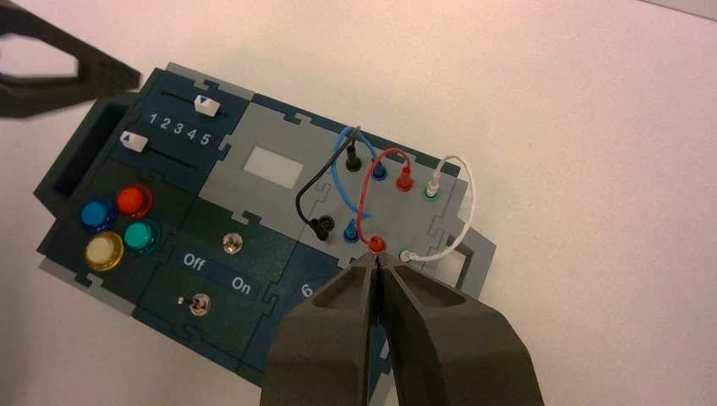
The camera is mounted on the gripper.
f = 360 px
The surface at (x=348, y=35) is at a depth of 45.4 cm.
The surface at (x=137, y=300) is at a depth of 29.1 cm.
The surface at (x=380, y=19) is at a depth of 45.8 cm.
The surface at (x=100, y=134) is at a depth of 34.6 cm.
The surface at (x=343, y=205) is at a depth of 29.9 cm.
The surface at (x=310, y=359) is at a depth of 7.0 cm.
